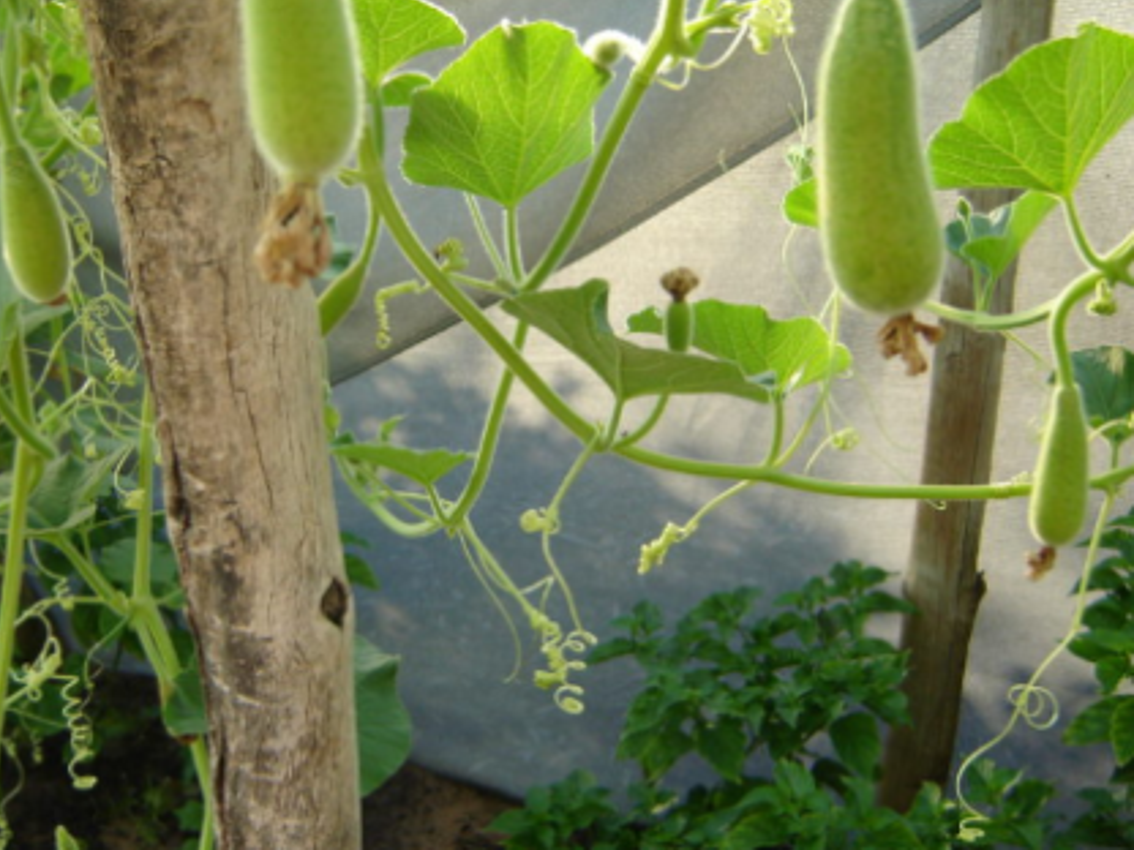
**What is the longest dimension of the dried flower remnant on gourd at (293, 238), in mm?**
~30mm

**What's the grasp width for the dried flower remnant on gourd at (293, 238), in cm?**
~2.0cm

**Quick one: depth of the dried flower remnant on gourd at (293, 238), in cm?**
~62.2cm

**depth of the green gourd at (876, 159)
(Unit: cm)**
~56.6cm

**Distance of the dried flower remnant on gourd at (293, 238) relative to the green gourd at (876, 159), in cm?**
~17.0cm

